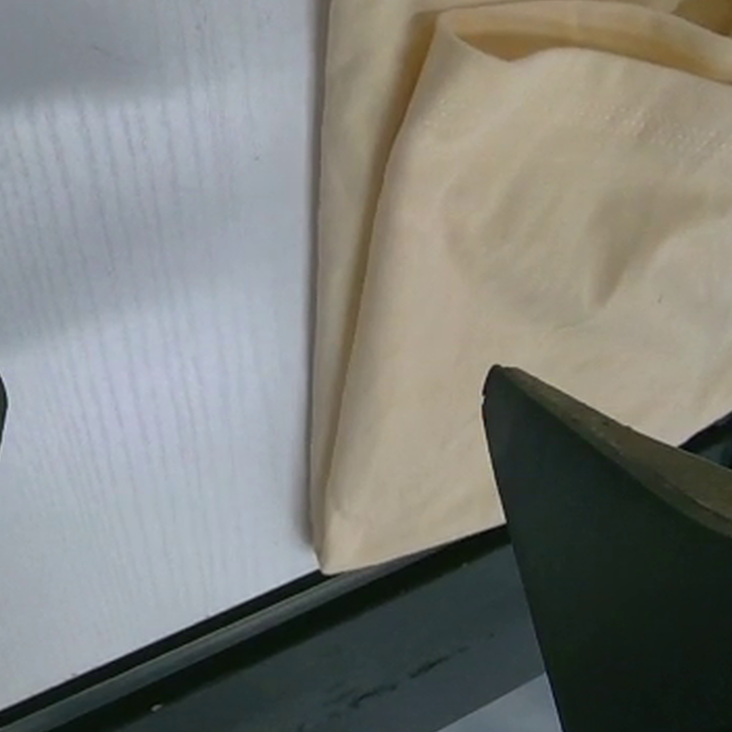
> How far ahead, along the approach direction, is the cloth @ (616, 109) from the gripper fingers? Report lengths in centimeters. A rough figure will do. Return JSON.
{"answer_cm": 9}
